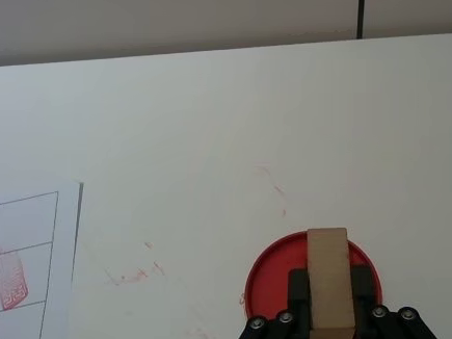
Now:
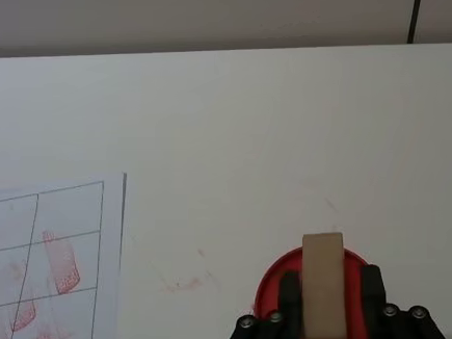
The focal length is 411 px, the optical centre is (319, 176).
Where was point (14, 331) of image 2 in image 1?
out of view
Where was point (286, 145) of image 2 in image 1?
[241, 143]
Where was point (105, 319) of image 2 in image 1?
[53, 332]
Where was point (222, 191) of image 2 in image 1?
[177, 193]
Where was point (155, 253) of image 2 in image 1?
[107, 259]
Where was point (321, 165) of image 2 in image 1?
[277, 160]
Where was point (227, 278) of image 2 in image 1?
[182, 279]
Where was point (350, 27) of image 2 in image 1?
[303, 29]
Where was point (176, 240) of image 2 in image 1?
[129, 245]
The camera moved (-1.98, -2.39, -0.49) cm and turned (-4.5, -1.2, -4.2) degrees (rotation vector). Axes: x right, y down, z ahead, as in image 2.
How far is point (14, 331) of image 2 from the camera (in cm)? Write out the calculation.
Match in image 1: out of view, so can't triangulate
Depth: about 21.1 cm
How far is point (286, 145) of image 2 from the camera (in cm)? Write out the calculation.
Match in image 1: (241, 143)
Lens distortion: small
Without the rotation = (241, 143) rotated by (4.5, 1.2, 4.2) degrees = (253, 105)
Disparity in y = 105 - 145 = -40 px
Pixels from centre = 105 - 176 = -71 px
Depth = (focal length * move down - pixels from centre * move ahead) / disparity = (411 * (-2.39) - (-71) * (-0.49)) / (-40) = (-982.29 - 34.79) / (-40) = -1017.08 / (-40) = 25.4 cm
